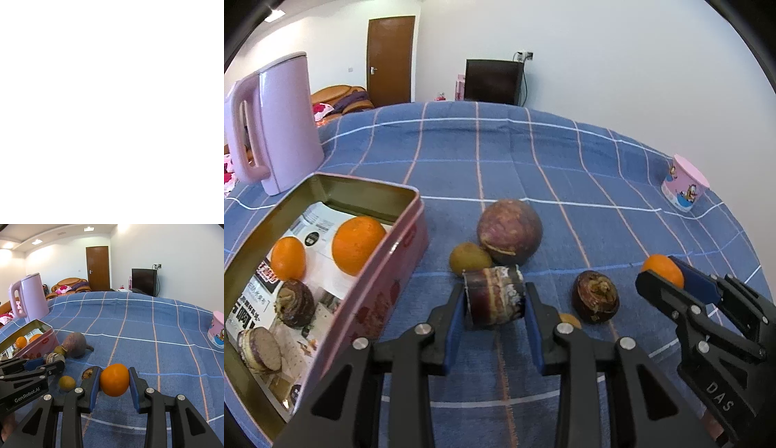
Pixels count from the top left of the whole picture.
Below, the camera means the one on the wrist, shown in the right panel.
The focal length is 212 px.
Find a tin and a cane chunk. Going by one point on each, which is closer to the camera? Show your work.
Tin: pixel (417, 221), depth: about 13.7 cm
Cane chunk: pixel (494, 296), depth: about 10.2 cm
Comparison: 10.2 < 13.7
Answer: cane chunk
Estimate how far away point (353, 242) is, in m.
0.12
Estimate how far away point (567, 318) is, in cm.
11.2
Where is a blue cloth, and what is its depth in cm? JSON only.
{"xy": [534, 155], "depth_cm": 30.6}
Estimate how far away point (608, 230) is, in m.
0.21
